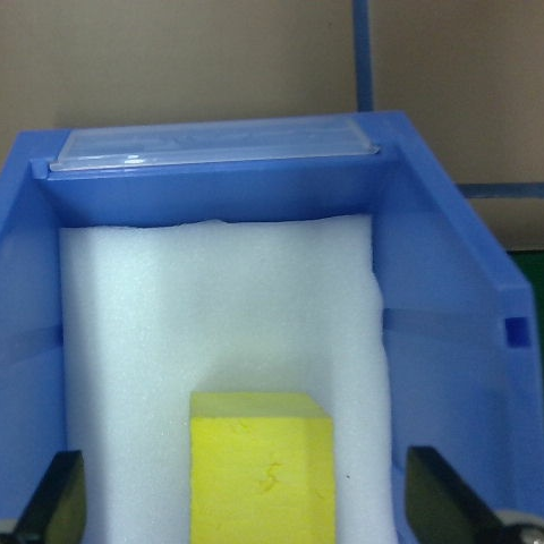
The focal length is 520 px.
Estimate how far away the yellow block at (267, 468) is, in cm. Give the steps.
Real size ≈ 5.8 cm
Edge pixels: (192, 468), (333, 468)
Apparent size = 333 - 192 = 141 px
Depth = focal length · real size / apparent size = 520 · 5.8 / 141 = 21.4 cm
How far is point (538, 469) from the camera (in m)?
0.17
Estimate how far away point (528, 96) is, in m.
0.32
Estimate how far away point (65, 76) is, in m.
0.32
